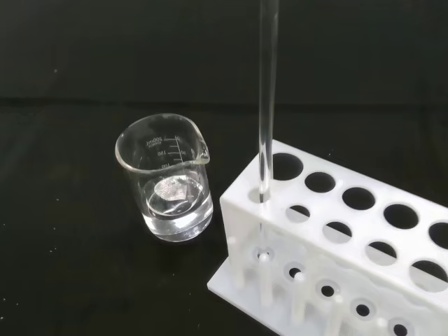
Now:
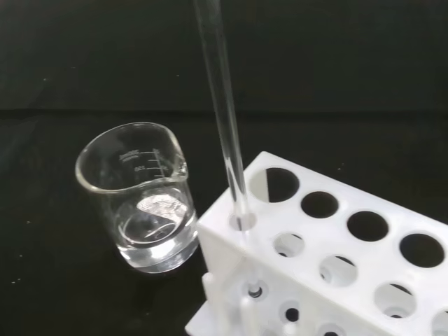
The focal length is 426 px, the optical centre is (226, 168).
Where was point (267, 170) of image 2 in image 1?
[274, 155]
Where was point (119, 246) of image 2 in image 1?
[147, 217]
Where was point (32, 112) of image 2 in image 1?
[48, 100]
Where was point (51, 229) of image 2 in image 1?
[79, 205]
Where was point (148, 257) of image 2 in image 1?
[172, 227]
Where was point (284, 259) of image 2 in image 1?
[295, 224]
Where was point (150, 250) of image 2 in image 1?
[173, 221]
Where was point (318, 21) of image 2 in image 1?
[309, 19]
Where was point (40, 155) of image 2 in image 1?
[60, 140]
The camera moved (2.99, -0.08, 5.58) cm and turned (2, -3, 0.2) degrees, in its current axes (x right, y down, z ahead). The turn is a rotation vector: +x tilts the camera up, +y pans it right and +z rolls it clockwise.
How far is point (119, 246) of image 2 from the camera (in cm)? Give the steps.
Same point in image 1: (147, 217)
Lens distortion: small
With the camera's turn undone = (147, 217) rotated by (-2, 3, -0.2) degrees = (170, 232)
Shift in x = 170 − 119 = 51 px
Pixels from centre = 170 − 226 = -56 px
Depth = (focal length × move right − pixels from centre × move ahead) / shift = (426 × 2.99 − (-56) × 5.58) / 51 = (1273.74 − (-312.48)) / 51 = 1586.22 / 51 = 31.1 cm
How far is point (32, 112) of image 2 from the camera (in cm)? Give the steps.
Same point in image 1: (48, 100)
Lens distortion: small
With the camera's turn undone = (48, 100) rotated by (-2, 3, -0.2) degrees = (74, 117)
Shift in x = 74 − 32 = 42 px
Pixels from centre = 74 − 226 = -152 px
Depth = (focal length × move right − pixels from centre × move ahead) / shift = (426 × 2.99 − (-152) × 5.58) / 42 = (1273.74 − (-848.16)) / 42 = 2121.9 / 42 = 50.5 cm
